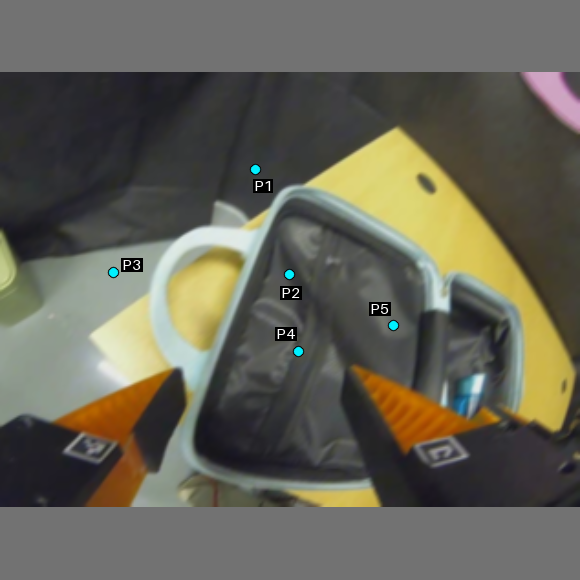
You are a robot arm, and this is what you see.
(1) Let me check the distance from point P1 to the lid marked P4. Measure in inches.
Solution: 32.4 inches.
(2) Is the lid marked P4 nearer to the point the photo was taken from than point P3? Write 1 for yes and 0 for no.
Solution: 1
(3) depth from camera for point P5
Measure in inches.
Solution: 12.1 inches.
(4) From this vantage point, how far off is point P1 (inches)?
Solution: 35.5 inches.
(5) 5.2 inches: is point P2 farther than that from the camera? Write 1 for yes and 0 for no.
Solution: 1
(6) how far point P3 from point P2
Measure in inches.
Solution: 30.5 inches.
